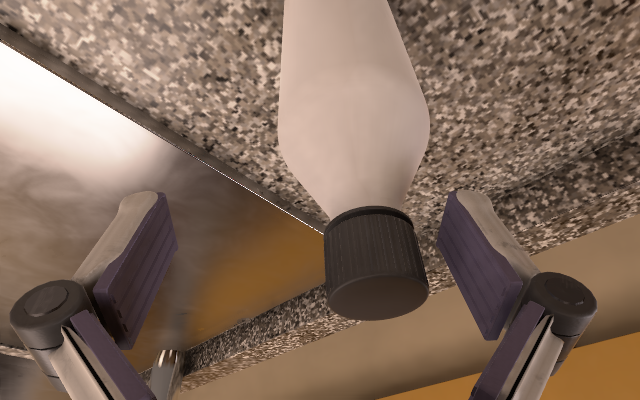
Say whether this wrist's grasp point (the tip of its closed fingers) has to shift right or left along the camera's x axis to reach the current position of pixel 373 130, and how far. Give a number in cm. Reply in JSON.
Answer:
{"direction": "right", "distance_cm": 2.3}

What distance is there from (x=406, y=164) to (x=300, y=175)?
4.3 centimetres

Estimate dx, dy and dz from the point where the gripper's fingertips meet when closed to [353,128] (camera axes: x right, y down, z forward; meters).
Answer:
(0.016, -0.032, 0.000)

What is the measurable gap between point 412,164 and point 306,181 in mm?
42

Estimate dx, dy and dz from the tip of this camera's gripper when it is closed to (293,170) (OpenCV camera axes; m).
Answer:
(-0.008, -0.019, 0.025)

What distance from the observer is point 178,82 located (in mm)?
301

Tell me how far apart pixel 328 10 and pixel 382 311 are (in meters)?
0.140

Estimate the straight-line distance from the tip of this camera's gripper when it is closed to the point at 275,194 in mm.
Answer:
274

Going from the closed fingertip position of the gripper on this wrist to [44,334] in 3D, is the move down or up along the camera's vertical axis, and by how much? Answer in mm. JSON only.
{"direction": "down", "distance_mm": 23}

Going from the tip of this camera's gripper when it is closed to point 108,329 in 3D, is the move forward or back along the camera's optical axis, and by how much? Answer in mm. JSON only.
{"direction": "back", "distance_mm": 32}

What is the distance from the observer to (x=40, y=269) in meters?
0.472

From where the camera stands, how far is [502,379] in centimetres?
7.4

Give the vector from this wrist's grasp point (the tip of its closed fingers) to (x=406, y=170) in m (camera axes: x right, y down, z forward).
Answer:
(0.036, -0.018, 0.005)

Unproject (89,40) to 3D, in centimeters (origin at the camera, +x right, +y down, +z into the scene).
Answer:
(-16.7, -11.5, 27.3)

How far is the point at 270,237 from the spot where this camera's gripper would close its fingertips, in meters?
0.310

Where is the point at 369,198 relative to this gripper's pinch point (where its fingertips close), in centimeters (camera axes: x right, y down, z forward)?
(2.1, -0.7, -0.8)

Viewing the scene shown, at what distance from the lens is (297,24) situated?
0.621 feet

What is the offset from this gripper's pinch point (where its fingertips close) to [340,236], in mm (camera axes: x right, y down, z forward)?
(10, 5, -17)

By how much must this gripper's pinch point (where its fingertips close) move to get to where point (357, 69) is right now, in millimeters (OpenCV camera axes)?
(18, -56, 7)

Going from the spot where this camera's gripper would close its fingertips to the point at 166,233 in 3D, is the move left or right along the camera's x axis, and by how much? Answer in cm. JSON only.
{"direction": "left", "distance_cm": 4.8}
